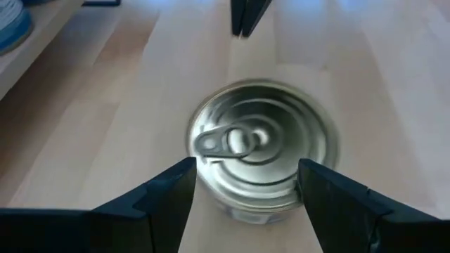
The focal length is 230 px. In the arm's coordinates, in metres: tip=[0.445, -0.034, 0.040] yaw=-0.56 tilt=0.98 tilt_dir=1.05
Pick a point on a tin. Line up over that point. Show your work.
Tin: at (264, 152)
Spot straight below the gripper: (247, 176)
Error right in the image ≈ 0.010 m
Error up in the image ≈ 0.013 m
Image right, in the arm's axes = (cos(yaw), sin(yaw)) = (cos(-0.56), sin(-0.56)) = (0.847, -0.531)
Image up, in the arm's axes = (-sin(yaw), cos(yaw)) = (0.531, 0.847)
Move = error right · image right + error up · image up = 0.010 · (0.847, -0.531) + 0.013 · (0.531, 0.847) = (0.015, 0.006) m
Target = tip + move = (0.445, -0.034) + (0.015, 0.006) = (0.460, -0.028) m
Distance to move = √(0.015² + 0.006²) = 0.016 m
Lined up already (within 0.02 m)? 0.016 < 0.02, so yes
